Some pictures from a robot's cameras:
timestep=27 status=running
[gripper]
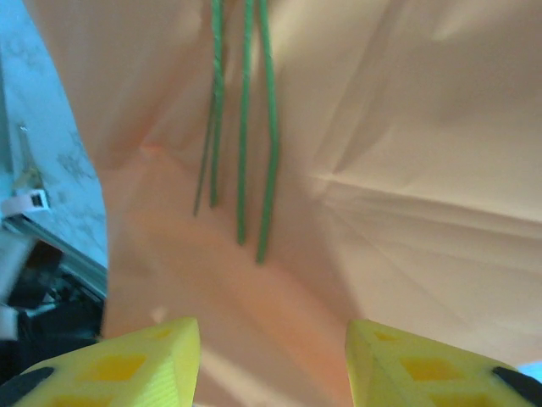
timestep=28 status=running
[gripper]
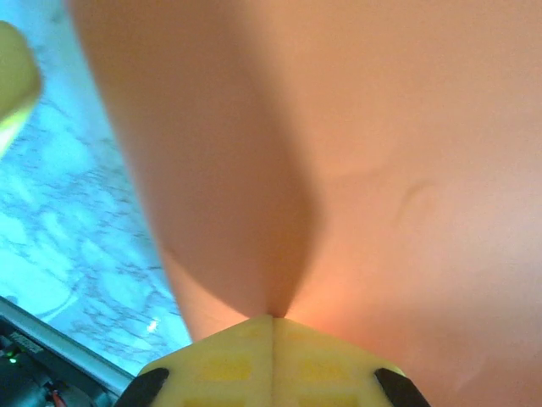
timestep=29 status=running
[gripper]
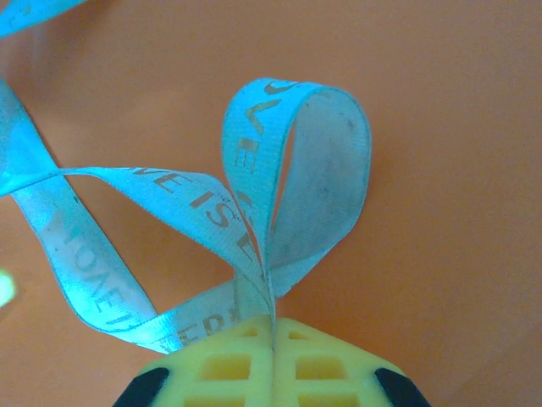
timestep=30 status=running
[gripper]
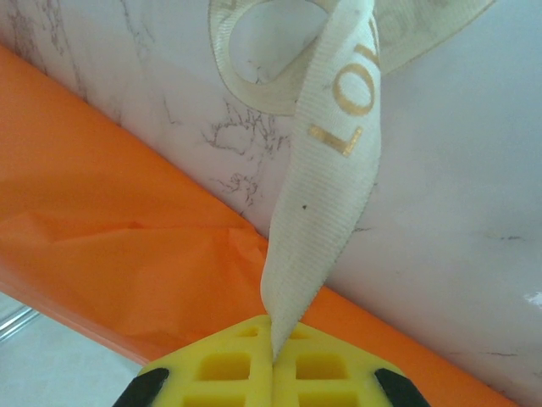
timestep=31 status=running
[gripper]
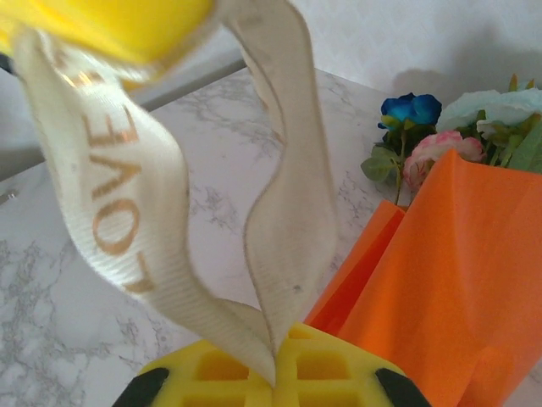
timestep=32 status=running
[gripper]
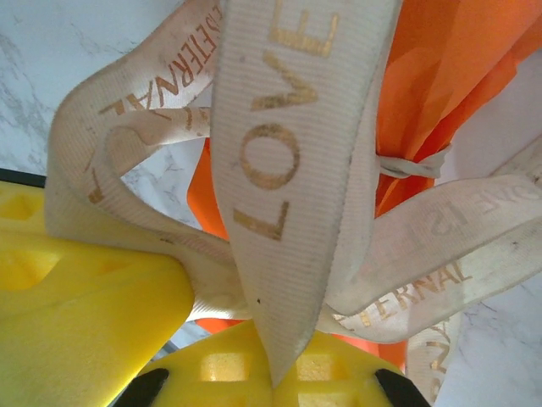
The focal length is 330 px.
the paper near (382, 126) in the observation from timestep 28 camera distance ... 0.07 meters.
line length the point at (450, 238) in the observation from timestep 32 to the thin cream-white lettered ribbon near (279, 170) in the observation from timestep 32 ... 0.06 meters.
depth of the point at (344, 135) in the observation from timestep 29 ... 0.09 meters.
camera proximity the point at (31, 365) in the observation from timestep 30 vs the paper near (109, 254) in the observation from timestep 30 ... The paper near (109, 254) in the observation from timestep 30.
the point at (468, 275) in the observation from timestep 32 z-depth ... 0.10 meters.
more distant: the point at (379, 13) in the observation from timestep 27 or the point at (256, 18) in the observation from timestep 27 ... The point at (256, 18) in the observation from timestep 27.
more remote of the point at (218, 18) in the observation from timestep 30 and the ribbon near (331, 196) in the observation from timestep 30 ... The point at (218, 18) in the observation from timestep 30.
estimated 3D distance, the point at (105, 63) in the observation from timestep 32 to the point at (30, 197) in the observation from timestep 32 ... 0.21 meters.
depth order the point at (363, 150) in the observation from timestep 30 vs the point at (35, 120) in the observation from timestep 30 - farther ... The point at (35, 120) in the observation from timestep 30.
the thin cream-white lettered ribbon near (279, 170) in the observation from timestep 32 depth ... 0.05 meters.
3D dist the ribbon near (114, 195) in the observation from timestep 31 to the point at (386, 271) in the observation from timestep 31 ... 0.17 meters.
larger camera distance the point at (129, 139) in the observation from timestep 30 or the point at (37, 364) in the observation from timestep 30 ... The point at (37, 364) in the observation from timestep 30.
